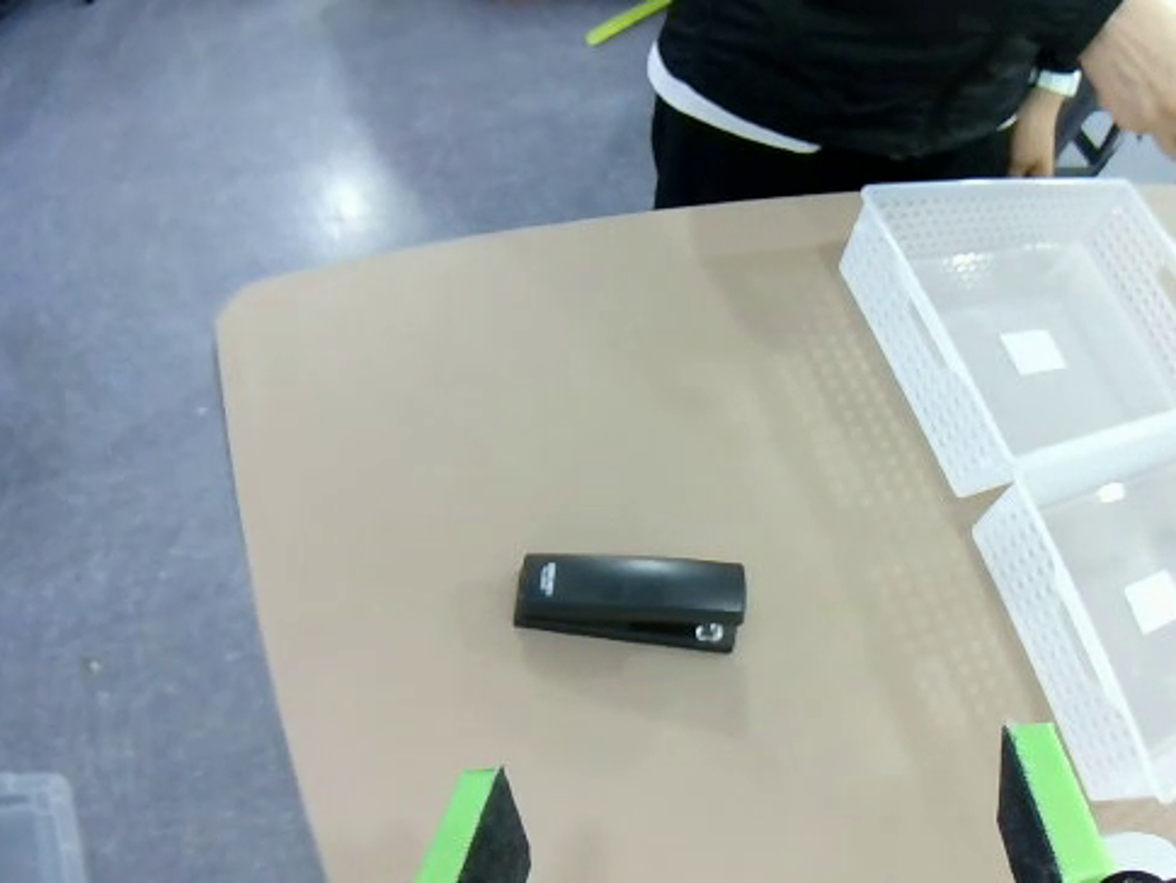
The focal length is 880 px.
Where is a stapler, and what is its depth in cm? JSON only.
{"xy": [631, 602], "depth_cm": 42.7}
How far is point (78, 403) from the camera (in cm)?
132.3
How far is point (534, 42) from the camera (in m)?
1.945
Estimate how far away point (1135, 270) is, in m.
0.658
